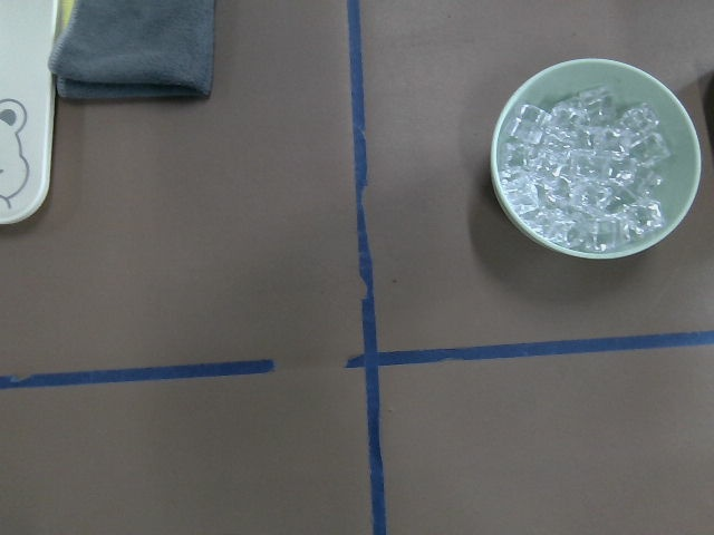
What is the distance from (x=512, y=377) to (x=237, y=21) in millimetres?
352

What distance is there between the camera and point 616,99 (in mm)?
363

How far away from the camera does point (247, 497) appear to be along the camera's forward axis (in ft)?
1.227

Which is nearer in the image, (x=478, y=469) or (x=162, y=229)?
(x=478, y=469)

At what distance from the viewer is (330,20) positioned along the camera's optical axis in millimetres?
414

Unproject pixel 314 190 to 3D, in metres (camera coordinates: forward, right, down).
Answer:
(0.398, -0.034, -0.059)

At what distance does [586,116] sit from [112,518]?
1.466ft

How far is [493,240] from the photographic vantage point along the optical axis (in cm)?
39.0

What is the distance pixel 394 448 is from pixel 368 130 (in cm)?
24.1

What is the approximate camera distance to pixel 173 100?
410mm

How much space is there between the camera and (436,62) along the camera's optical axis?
1.335 ft

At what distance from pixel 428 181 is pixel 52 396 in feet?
1.073

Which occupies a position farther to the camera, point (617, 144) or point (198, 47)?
point (198, 47)

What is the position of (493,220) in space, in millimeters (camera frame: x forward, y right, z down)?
(392, 103, -35)

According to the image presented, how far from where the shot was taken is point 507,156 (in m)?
0.358

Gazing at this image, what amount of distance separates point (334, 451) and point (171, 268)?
0.185 m

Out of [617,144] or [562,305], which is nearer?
[617,144]

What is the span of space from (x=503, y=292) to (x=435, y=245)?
0.061m

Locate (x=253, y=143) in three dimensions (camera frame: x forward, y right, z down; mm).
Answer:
(404, -82, -96)

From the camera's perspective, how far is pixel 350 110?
0.405 metres

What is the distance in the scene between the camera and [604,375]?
0.376m
